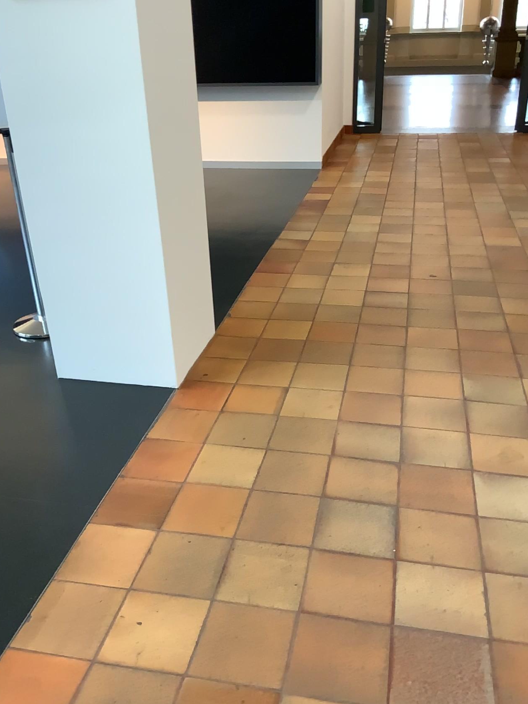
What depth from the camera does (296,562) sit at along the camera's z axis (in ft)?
6.57

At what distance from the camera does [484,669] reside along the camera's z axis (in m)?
1.66

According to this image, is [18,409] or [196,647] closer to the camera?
[196,647]

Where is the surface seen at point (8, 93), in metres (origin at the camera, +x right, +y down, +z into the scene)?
(-0.99, -1.01, 2.58)

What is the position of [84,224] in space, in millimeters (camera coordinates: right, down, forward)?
(-745, -526, 2746)

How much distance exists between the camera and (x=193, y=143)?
9.66 feet

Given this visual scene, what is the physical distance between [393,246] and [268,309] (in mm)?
1359

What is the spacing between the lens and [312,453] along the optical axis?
98.7 inches

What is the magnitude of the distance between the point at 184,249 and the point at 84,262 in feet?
1.44

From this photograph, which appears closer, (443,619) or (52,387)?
(443,619)

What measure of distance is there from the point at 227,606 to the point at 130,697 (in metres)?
0.35

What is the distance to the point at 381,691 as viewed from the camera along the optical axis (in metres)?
1.62

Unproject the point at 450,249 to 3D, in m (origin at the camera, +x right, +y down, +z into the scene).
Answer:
(1.29, -0.71, 4.59)

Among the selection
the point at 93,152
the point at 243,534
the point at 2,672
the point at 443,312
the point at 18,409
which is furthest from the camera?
the point at 443,312

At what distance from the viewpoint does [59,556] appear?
207cm

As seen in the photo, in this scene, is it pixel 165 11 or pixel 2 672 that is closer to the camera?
pixel 2 672

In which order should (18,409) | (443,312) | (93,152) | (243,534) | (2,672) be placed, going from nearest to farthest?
(2,672) < (243,534) < (93,152) < (18,409) < (443,312)

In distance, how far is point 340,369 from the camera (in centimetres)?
311

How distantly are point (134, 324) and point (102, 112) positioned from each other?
89cm

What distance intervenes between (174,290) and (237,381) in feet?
1.65

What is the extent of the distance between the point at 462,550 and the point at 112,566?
1065mm

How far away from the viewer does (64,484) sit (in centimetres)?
239

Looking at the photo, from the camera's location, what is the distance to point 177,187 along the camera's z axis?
284 centimetres
